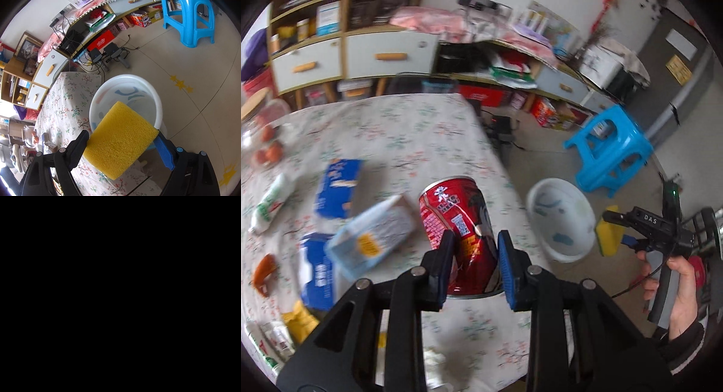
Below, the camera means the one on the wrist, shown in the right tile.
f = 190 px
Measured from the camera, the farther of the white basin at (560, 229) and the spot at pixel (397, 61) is the spot at pixel (397, 61).
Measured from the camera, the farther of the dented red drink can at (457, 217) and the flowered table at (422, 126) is the flowered table.
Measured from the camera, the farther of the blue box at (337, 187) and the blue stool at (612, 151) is the blue stool.
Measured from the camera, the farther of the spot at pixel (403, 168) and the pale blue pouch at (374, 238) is the spot at pixel (403, 168).
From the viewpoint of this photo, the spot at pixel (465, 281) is 10.2 cm away.
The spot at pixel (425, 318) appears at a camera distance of 18.2 cm.
